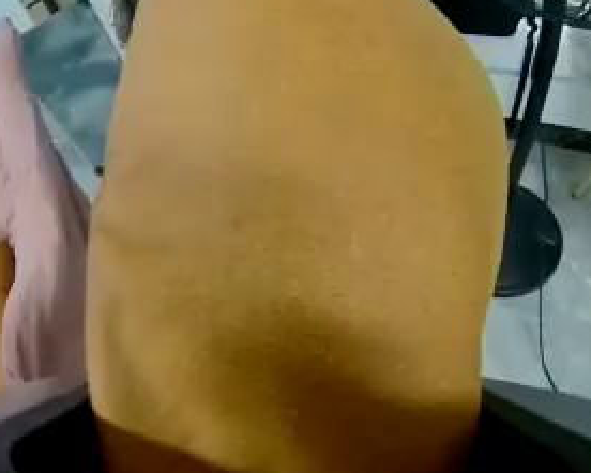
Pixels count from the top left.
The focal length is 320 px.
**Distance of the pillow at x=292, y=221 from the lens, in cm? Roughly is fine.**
The pillow at x=292, y=221 sits about 7 cm away.

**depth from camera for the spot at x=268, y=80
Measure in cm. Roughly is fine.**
Looks like 7 cm.

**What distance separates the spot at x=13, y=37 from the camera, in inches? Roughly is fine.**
16 in, roughly.

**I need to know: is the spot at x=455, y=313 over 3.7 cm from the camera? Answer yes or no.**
yes

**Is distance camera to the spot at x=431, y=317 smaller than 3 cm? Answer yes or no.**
no

